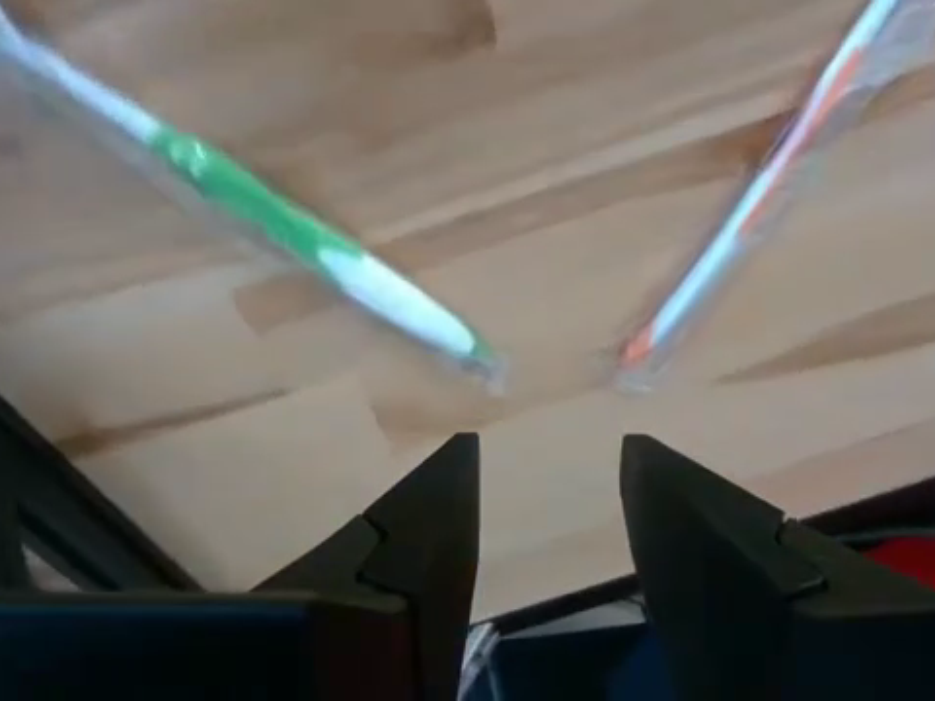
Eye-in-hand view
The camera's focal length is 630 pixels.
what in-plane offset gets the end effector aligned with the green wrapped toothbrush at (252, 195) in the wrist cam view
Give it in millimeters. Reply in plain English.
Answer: Roughly 77 mm to the left and 37 mm up.
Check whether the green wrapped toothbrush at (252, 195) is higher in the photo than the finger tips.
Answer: Yes.
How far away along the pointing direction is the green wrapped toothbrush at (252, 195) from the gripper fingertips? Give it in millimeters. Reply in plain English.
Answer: About 86 mm, forward only.
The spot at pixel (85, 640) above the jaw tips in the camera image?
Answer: No.
